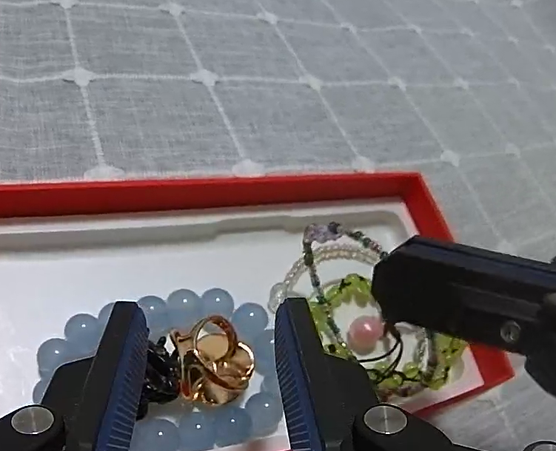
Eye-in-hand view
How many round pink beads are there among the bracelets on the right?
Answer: One pink bead
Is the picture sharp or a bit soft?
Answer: The picture is a bit soft, with fine details somewhat blurred.
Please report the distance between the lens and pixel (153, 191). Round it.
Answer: around 17 cm
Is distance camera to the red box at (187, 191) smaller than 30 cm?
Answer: yes
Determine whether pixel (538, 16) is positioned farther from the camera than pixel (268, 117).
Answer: yes
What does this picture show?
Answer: A black gripper is over a red-rimmed white box holding beaded bracelets and gold-colored jewelry, set on a pale cloth with a grid pattern.
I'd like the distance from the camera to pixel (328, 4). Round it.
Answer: around 42 cm
